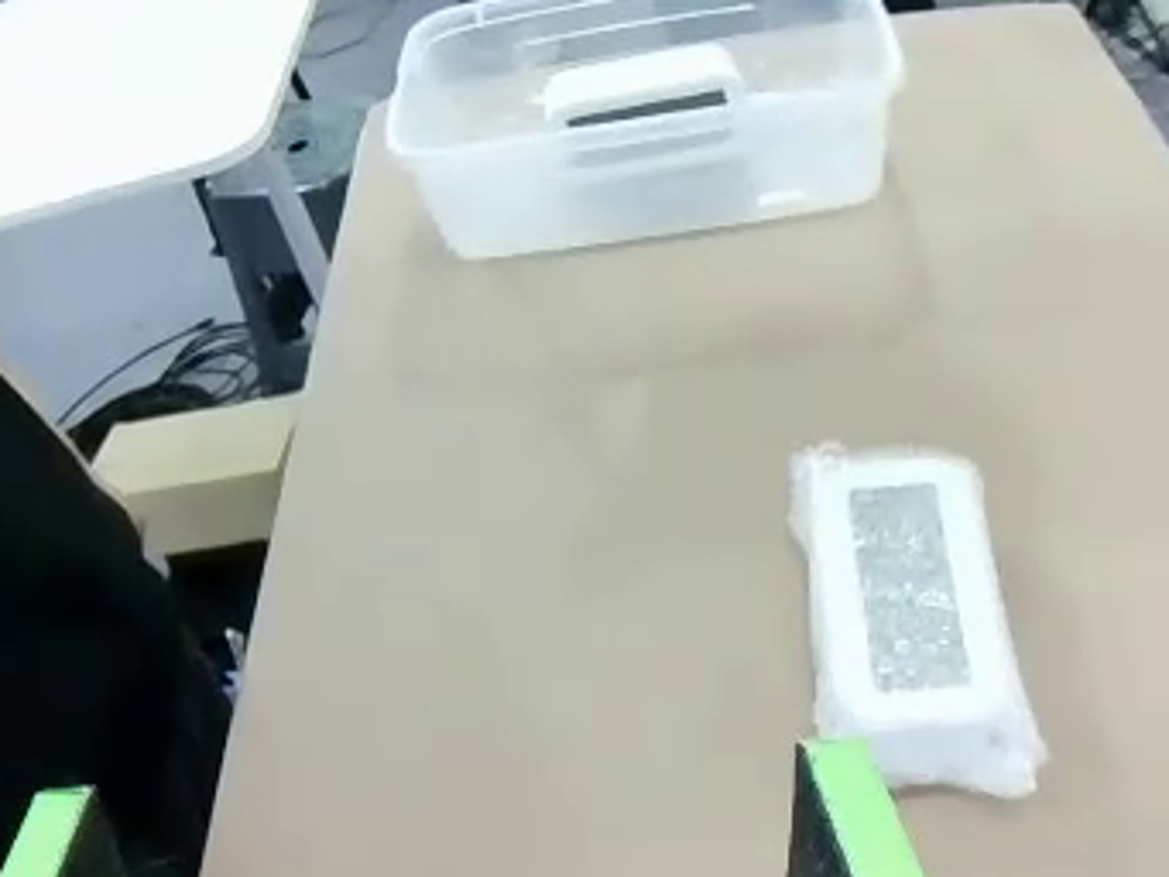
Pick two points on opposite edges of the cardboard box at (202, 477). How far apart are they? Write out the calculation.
True size ≈ 21.2 cm
Edges: (191, 412), (214, 547)
Size in the image = √((214 − 191)² + (547 − 412)²) = 137 px
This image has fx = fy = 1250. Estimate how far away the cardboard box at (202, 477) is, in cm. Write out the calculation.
Depth = focal length × true size / size in the image = 1250 × 21.2 / 137 = 193.4 cm
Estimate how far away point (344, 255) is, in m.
0.877
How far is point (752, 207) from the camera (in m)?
0.770
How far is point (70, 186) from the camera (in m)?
1.073
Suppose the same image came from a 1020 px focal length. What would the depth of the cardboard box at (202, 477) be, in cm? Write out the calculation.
Depth = focal length × true size / size in the image = 1020 × 21.2 / 137 = 157.8 cm
